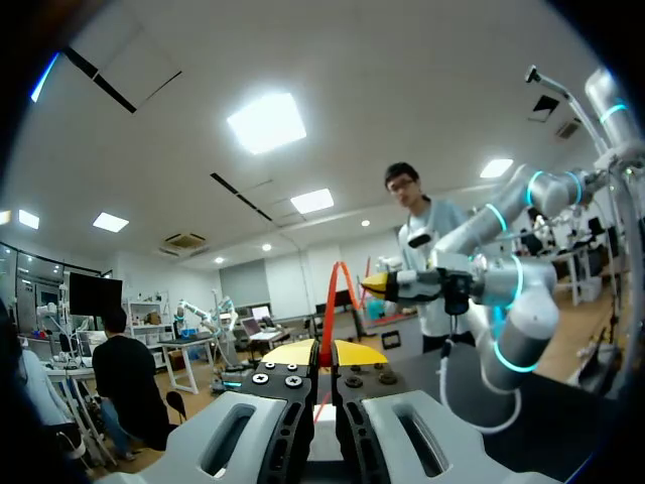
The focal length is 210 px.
Question: Determine whether the spot at pixel (227, 162) is positioned at a distance of less than 1 m from the camera. Write 1 for yes and 0 for no.
Answer: 0

Question: farther from camera: the spot at pixel (280, 94) than the spot at pixel (251, 202)? Write 1 for yes and 0 for no.
Answer: 0

Question: Where along the depth axis is the spot at pixel (163, 230), counting from the camera in metres? Reply in plain English.
Answer: The spot at pixel (163, 230) is at a depth of 2.91 m.

Question: Say the depth of the spot at pixel (302, 236). (Unit: metres) Reply in plain English.
Answer: The range from the camera to the spot at pixel (302, 236) is 4.62 m.

Question: Is the spot at pixel (207, 123) nearer to the camera than the spot at pixel (454, 378), or the other way round? Reply in plain English.
Answer: Comparing the spot at pixel (454, 378) with the spot at pixel (207, 123), the nearer to the camera is the spot at pixel (454, 378).

Question: How far is the spot at pixel (302, 236) from the spot at pixel (163, 230) in metres? Reply in plain English.
Answer: The segment joining the spot at pixel (302, 236) and the spot at pixel (163, 230) has a length of 2.87 m.

Question: Estimate the real-world distance between the spot at pixel (454, 378) and the spot at pixel (251, 202). (Unit: metres) Reply in plain English.
Answer: The 3D distance between the spot at pixel (454, 378) and the spot at pixel (251, 202) comes to 3.11 m.

